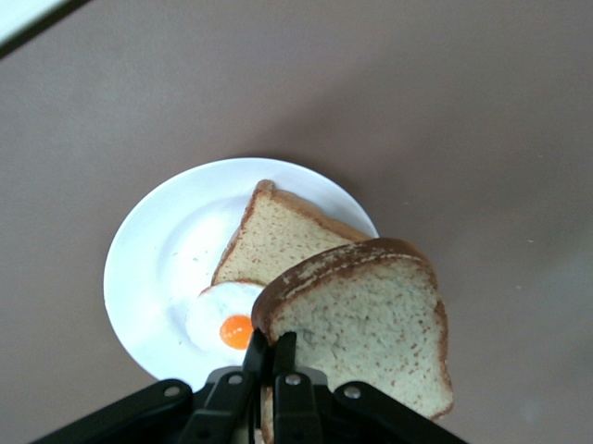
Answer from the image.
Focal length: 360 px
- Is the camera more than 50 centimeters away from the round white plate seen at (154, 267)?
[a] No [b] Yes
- [a]
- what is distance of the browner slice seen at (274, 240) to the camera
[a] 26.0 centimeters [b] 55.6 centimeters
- [a]
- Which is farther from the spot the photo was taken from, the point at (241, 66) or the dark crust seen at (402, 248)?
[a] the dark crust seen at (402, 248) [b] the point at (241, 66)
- [b]
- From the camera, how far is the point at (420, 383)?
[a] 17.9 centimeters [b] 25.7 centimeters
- [a]
